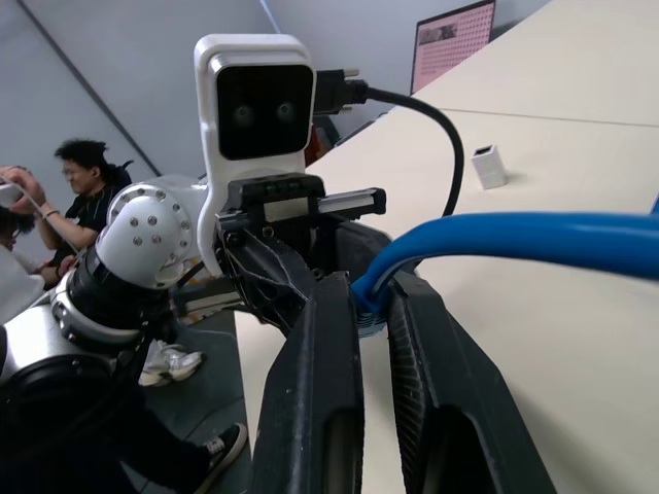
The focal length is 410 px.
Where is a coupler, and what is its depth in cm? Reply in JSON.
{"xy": [488, 164], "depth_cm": 33.8}
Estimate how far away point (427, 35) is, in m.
1.030
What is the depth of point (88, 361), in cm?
25.8
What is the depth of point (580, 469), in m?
0.165
